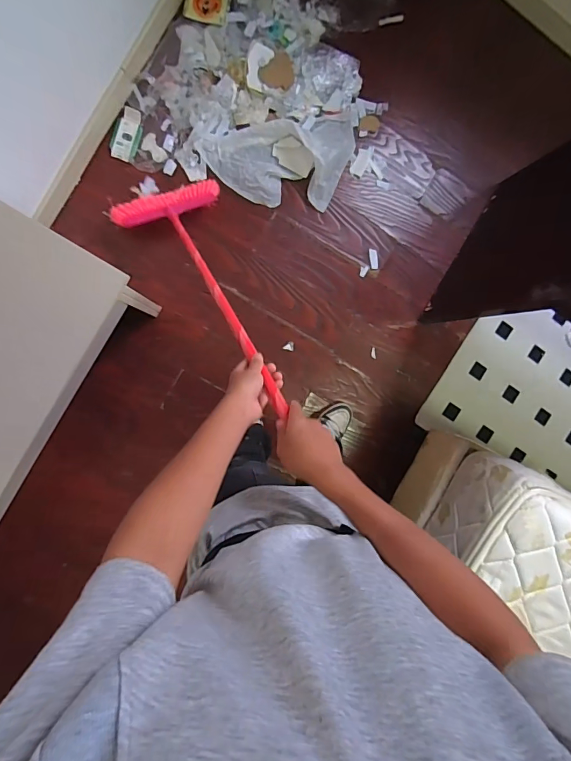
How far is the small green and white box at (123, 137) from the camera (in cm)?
124.5
